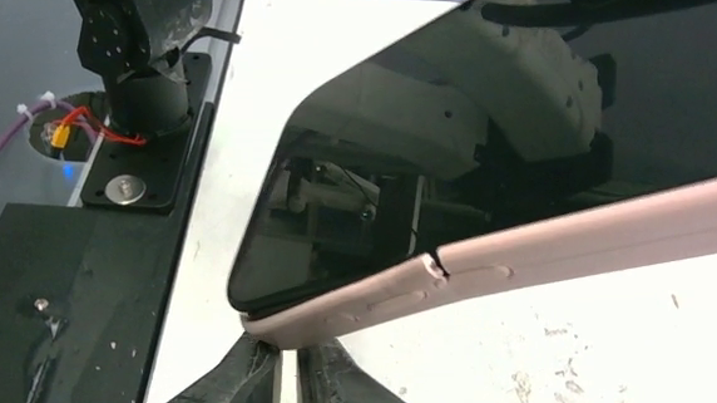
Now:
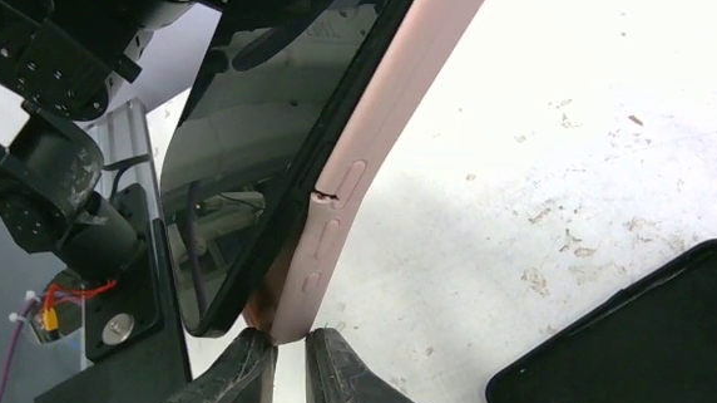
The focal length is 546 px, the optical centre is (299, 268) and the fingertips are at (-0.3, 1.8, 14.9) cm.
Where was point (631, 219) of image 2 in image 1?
[628, 384]
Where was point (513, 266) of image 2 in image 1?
[511, 362]
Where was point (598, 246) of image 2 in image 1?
[587, 389]
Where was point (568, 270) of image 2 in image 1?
[553, 395]
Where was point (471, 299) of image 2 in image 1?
[461, 368]
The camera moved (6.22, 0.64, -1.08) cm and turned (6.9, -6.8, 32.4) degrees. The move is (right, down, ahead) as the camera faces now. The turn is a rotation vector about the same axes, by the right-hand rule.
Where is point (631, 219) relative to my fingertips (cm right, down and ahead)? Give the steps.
In image 1: (628, 384)
Lens distortion: small
Without the rotation = (628, 384) rotated by (-6.9, 6.8, -32.4) degrees = (757, 228)
Shift in x = 757 - 631 = 126 px
Pixels from centre = 757 - 299 = 458 px
Depth = (focal length · move right - pixels from centre · move ahead) / shift = (546 · 6.22 - 458 · (-1.08)) / 126 = (3396.12 - (-494.64)) / 126 = 3890.76 / 126 = 30.9 cm
Right of the camera ≈ 19.0 cm
Down from the camera ≈ -2.9 cm
From the fingertips = (right, down, depth) - fingertips = (19.0, -2.9, 30.9) - (-0.3, 1.8, 14.9) = (19.3, -4.7, 16.0) cm
Would the fingertips close on that exact spot? no
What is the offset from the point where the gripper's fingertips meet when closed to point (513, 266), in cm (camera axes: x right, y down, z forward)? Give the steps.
In image 1: (511, 362)
Lens distortion: small
Without the rotation = (511, 362) rotated by (-6.9, 6.8, -32.4) degrees = (628, 277)
Shift in x = 628 - 513 = 115 px
Pixels from centre = 628 - 299 = 329 px
Depth = (focal length · move right - pixels from centre · move ahead) / shift = (546 · 6.22 - 329 · (-1.08)) / 115 = (3396.12 - (-355.32)) / 115 = 3751.44 / 115 = 32.6 cm
Right of the camera = (x - centre x) · depth / focal length = (513 - 299) · 32.6 / 546 = 12.8 cm
Down from the camera = (y - centre y) · depth / focal length = (266 - 268) · 32.6 / 546 = -0.1 cm
From the fingertips = (right, down, depth) - fingertips = (12.8, -0.1, 32.6) - (-0.3, 1.8, 14.9) = (13.1, -1.9, 17.7) cm
Would the fingertips close on that exact spot? no
